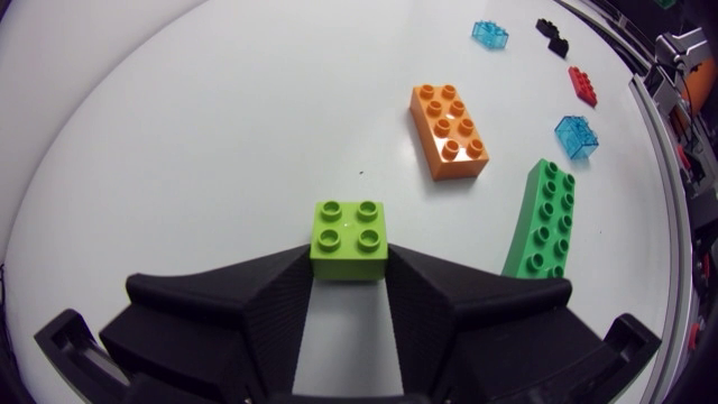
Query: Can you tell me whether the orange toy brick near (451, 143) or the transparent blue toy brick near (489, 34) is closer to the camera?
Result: The orange toy brick
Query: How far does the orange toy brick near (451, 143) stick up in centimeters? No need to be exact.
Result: About 2 cm
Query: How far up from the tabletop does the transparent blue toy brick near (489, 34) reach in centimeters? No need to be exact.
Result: About 2 cm
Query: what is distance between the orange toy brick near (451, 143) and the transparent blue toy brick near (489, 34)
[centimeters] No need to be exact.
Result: About 19 cm
